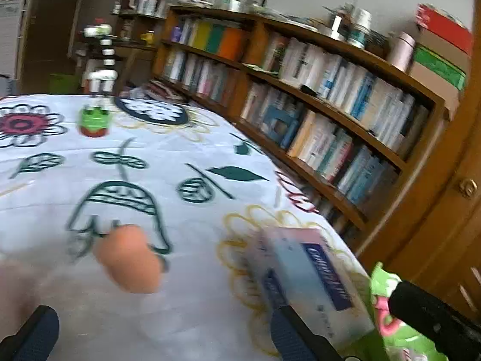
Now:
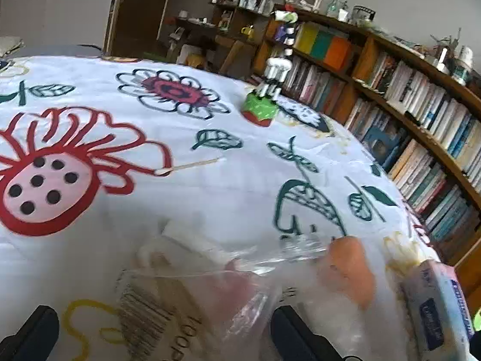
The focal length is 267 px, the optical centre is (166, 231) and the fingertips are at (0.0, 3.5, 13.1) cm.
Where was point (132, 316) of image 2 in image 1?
out of view
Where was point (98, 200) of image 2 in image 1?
out of view
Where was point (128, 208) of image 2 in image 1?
out of view
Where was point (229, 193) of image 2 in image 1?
[31, 209]
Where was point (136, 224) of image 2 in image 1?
out of view
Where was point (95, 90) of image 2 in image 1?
out of view
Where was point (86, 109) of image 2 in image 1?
out of view
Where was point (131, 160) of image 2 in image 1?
out of view
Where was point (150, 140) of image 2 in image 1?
out of view
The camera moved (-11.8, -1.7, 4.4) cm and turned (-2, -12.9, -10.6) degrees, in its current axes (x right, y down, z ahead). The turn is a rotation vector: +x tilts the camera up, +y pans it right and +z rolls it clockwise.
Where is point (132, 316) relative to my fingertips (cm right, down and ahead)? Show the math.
In image 1: out of view, so can't triangulate
Depth by eye ≈ 12.9 cm
Right of the camera ≈ -1.7 cm
Down from the camera ≈ 4.3 cm
Offset = (right, down, depth) - fingertips = (-1.7, 4.3, 12.9) - (0.0, 3.5, 13.1) = (-1.7, 0.8, -0.2) cm
If I closed now, would that point be between the fingertips? yes
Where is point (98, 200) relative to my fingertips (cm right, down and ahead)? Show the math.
In image 1: out of view, so can't triangulate
Depth by eye ≈ 17.2 cm
Right of the camera ≈ -4.5 cm
Down from the camera ≈ -2.1 cm
Offset = (right, down, depth) - fingertips = (-4.5, -2.1, 17.2) - (0.0, 3.5, 13.1) = (-4.5, -5.6, 4.1) cm
If I closed now, would that point be between the fingertips? no
